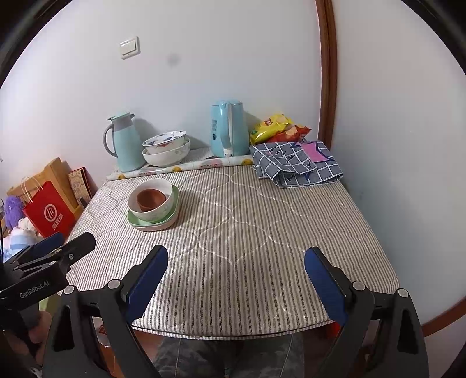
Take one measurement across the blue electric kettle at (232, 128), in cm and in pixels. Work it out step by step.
Actual size ~ 12.4 cm
Edges: (211, 130), (247, 127)
Size in pixels = sqrt((247 - 211)**2 + (130 - 127)**2) = 36 px
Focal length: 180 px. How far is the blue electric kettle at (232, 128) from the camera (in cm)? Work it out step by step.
Depth = focal length * actual size / size in pixels = 180 * 12.4 / 36 = 62.0 cm
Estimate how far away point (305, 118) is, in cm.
70.1
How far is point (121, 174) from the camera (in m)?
0.596
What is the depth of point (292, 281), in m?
0.290
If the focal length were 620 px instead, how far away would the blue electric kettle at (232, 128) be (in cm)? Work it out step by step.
Depth = focal length * actual size / size in pixels = 620 * 12.4 / 36 = 213.6 cm
